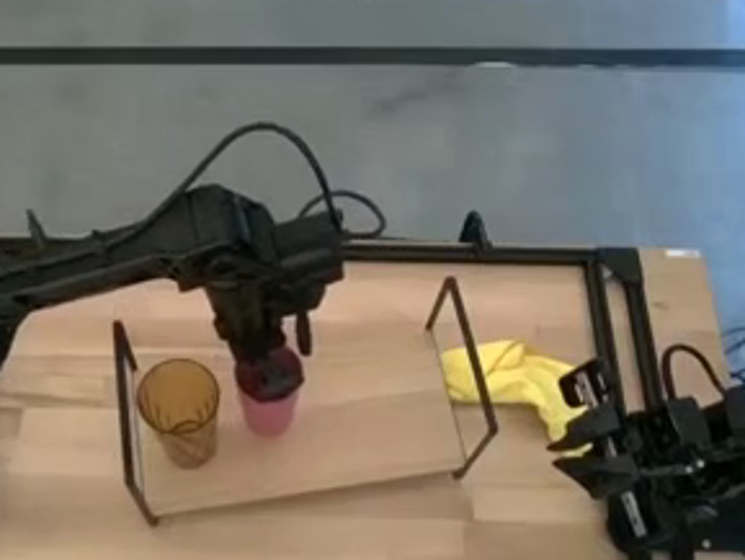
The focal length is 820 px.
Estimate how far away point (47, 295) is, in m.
0.690
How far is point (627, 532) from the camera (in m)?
0.799
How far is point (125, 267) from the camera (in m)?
0.683
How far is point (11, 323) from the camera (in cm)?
70.5
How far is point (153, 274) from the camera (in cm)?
70.4
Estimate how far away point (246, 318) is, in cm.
79.7
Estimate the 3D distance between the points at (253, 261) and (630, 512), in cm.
43.1
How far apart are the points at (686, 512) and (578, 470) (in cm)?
23.9
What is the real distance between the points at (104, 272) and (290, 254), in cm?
16.5
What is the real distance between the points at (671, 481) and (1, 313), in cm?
73.0
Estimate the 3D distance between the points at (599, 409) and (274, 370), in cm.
31.8
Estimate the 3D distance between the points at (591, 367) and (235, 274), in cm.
38.3
